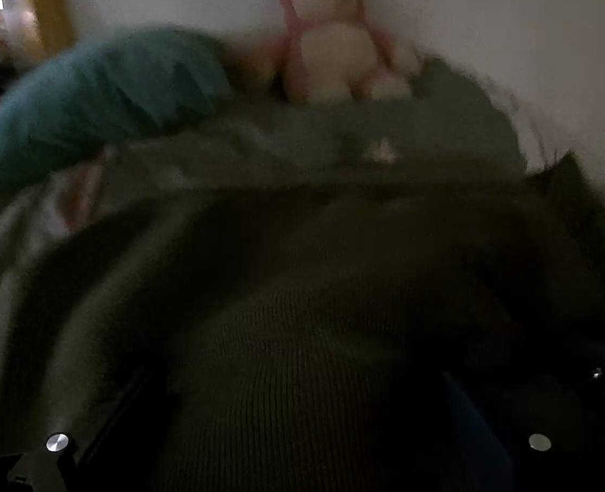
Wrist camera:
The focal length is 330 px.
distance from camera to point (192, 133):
0.355 m.
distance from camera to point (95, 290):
0.131 m.
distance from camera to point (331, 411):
0.087 m.
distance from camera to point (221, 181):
0.337 m.
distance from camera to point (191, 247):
0.146 m.
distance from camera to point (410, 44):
0.550 m.
